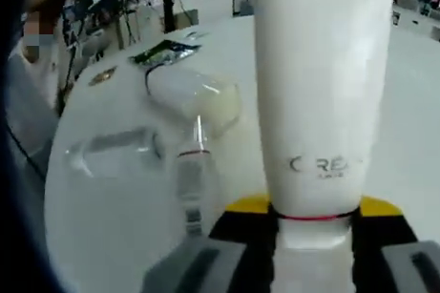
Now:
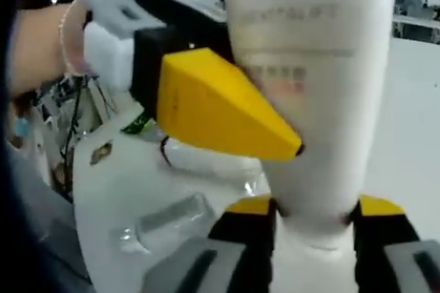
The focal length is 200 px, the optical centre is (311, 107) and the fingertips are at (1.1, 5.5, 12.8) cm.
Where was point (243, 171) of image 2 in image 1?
[205, 113]
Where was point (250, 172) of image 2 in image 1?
[214, 117]
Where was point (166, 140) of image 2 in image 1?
[153, 69]
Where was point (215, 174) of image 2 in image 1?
[181, 110]
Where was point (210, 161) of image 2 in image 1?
[179, 95]
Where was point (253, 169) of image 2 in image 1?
[220, 115]
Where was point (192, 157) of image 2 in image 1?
[166, 88]
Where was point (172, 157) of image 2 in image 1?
[152, 86]
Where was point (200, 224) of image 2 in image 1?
[143, 160]
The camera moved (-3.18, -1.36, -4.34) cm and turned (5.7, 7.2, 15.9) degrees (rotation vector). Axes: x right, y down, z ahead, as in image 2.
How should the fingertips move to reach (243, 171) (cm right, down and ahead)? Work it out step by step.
Same point in image 1: (205, 113)
Lens distortion: large, but it has little effect on this depth
Corrected for the turn = (205, 113) rotated by (-5.7, -7.2, -15.9) degrees = (178, 170)
Shift in x = 178 - 243 = -65 px
Pixels from centre = 178 - 311 = -133 px
Depth = (focal length × move right - pixels from centre × move ahead) / shift = (200 × (-3.18) - (-133) × (-4.34)) / (-65) = (-636 - 577.22) / (-65) = -1213.22 / (-65) = 18.7 cm
Right of the camera ≈ -6.8 cm
Down from the camera ≈ 6.4 cm
Offset = (right, down, depth) - fingertips = (-6.8, 6.4, 18.7) - (1.1, 5.5, 12.8) = (-7.9, 0.9, 5.9) cm
Between the fingers? no
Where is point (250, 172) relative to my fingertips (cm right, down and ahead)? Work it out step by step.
Same point in image 1: (214, 117)
Lens distortion: small
Corrected for the turn = (214, 117) rotated by (-5.7, -7.2, -15.9) degrees = (189, 171)
Shift in x = 189 - 250 = -61 px
Pixels from centre = 189 - 311 = -122 px
Depth = (focal length × move right - pixels from centre × move ahead) / shift = (200 × (-3.18) - (-122) × (-4.34)) / (-61) = (-636 - 529.48) / (-61) = -1165.48 / (-61) = 19.1 cm
Right of the camera ≈ -6.3 cm
Down from the camera ≈ 6.6 cm
Offset = (right, down, depth) - fingertips = (-6.3, 6.6, 19.1) - (1.1, 5.5, 12.8) = (-7.4, 1.1, 6.3) cm
Between the fingers? no
